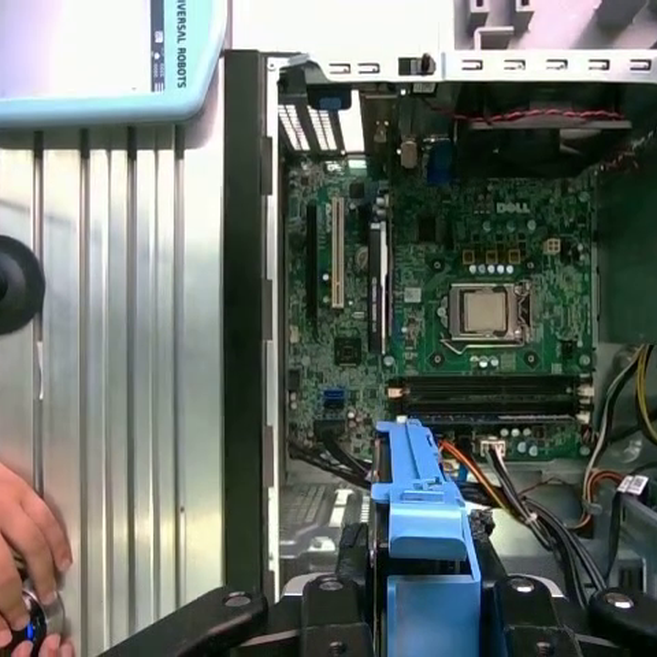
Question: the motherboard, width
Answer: approx. 24.4 centimeters

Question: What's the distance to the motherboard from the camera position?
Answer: approx. 42.9 centimeters

